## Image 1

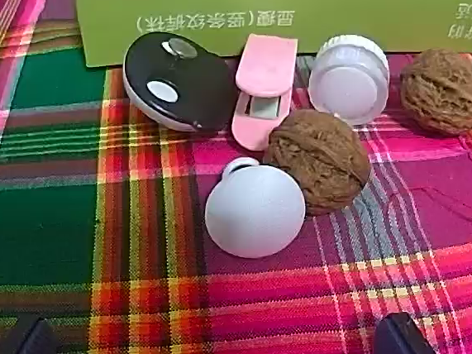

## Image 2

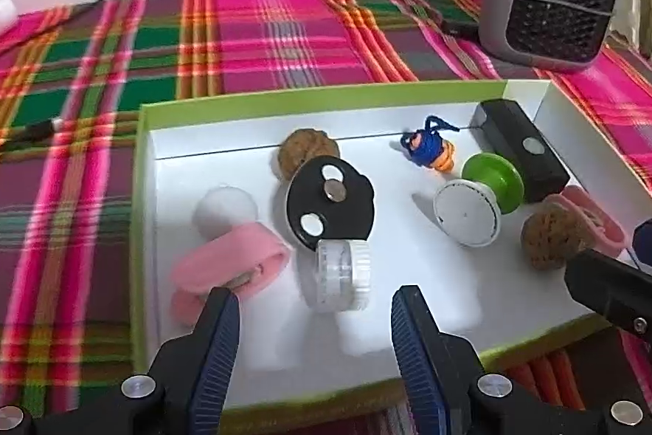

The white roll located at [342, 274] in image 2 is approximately twenty millimetres in width.
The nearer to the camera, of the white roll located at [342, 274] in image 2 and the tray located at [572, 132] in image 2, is the white roll.
